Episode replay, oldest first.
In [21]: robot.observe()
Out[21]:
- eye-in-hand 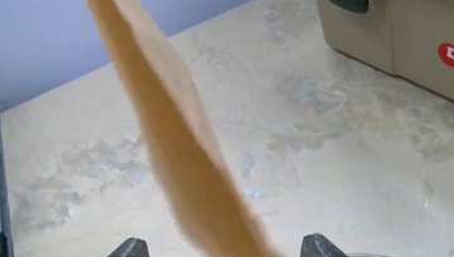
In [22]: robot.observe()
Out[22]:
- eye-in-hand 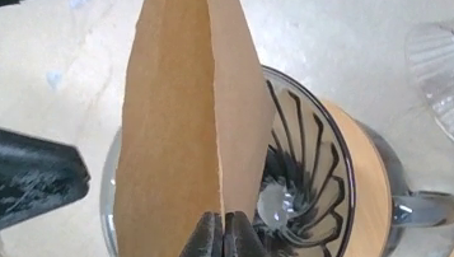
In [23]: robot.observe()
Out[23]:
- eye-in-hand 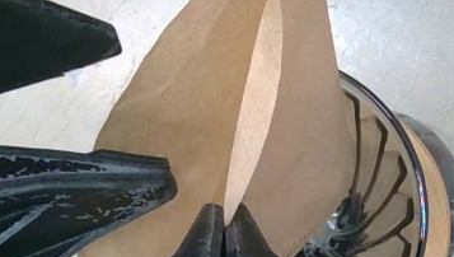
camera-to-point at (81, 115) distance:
44.8 centimetres.
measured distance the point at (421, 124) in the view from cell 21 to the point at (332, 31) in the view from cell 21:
14.7 centimetres.
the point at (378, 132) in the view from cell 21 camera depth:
54.8 centimetres.
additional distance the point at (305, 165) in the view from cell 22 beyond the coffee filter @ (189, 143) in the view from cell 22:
12.2 centimetres.
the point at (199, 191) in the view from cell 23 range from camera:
14.7 centimetres.
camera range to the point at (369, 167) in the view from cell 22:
25.9 centimetres.
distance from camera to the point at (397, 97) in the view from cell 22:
35.6 centimetres.
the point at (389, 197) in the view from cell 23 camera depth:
18.0 centimetres.
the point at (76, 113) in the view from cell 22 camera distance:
46.7 centimetres.
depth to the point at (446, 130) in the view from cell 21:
52.8 centimetres.
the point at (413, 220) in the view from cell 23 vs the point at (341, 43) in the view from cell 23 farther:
The point at (341, 43) in the view from cell 23.
